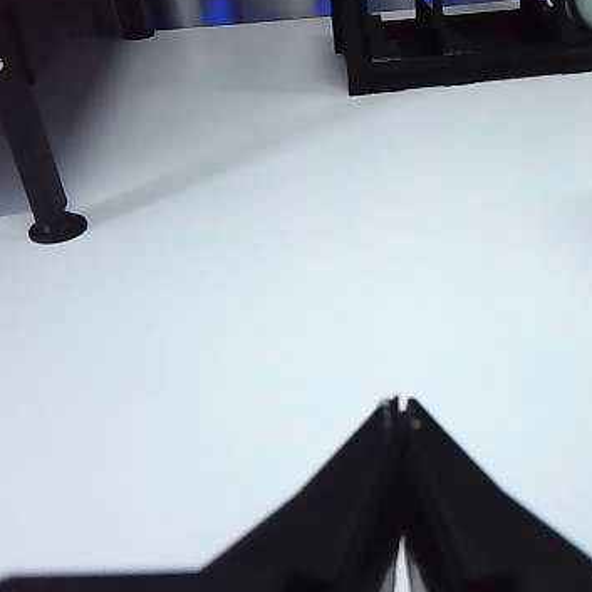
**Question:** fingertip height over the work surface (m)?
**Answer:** 0.106

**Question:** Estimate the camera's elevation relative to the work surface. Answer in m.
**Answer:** 0.202

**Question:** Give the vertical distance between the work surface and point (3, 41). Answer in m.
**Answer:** 0.104

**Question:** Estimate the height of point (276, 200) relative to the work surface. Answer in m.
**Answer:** 0.000

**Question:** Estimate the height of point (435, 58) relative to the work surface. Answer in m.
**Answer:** 0.020

